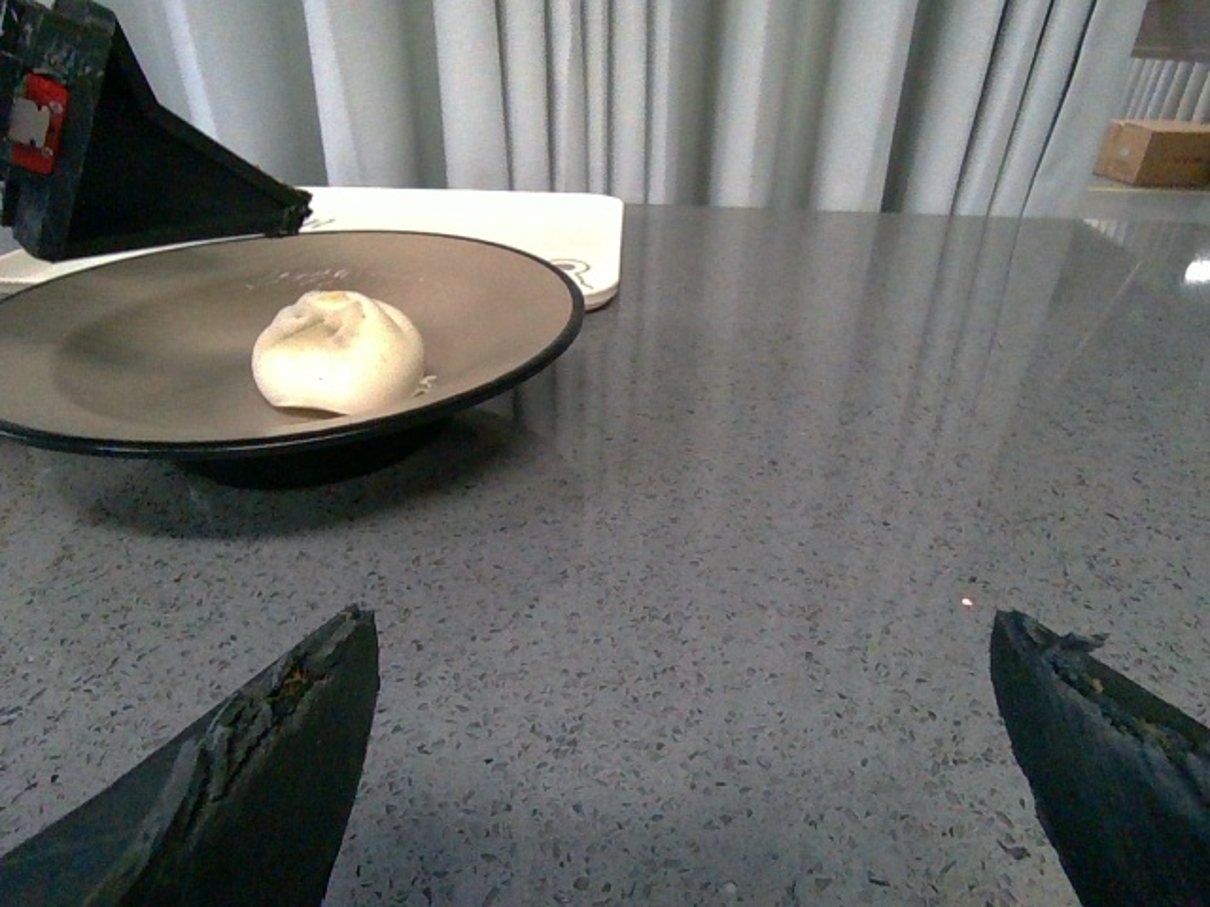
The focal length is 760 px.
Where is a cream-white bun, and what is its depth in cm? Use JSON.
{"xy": [337, 350], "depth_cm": 24.8}
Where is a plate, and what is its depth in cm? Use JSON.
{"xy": [123, 354], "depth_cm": 29.5}
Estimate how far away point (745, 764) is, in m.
0.173
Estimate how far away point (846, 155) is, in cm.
67.9
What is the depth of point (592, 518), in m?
0.259
